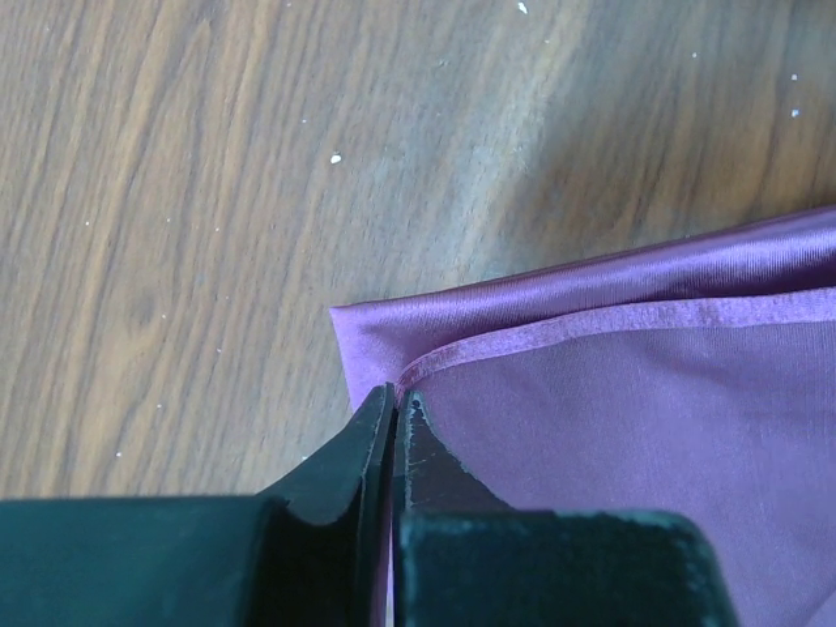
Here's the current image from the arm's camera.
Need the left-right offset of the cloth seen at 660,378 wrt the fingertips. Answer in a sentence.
Laterally, the cloth seen at 660,378 lies away from the gripper tips by 8.5 centimetres to the right.
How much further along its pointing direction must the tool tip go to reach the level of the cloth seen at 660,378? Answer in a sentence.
The gripper's remaining advance to be level with the cloth seen at 660,378 is 1.5 centimetres.
